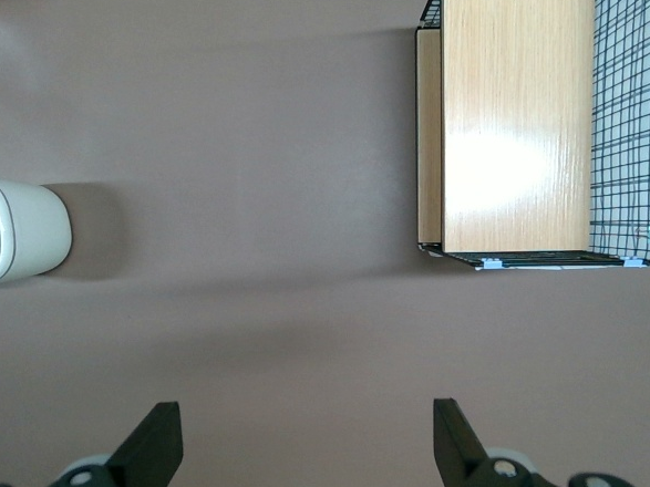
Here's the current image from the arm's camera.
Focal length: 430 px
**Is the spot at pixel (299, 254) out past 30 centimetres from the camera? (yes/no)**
Yes

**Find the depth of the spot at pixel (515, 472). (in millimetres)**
Around 91 millimetres.

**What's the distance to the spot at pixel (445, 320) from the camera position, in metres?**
That's 0.607 metres.

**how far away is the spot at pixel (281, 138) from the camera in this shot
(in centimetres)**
Maybe 60.1 centimetres.

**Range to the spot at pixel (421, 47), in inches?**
The depth is 22.7 inches.

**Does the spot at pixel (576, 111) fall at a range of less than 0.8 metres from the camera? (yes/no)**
Yes

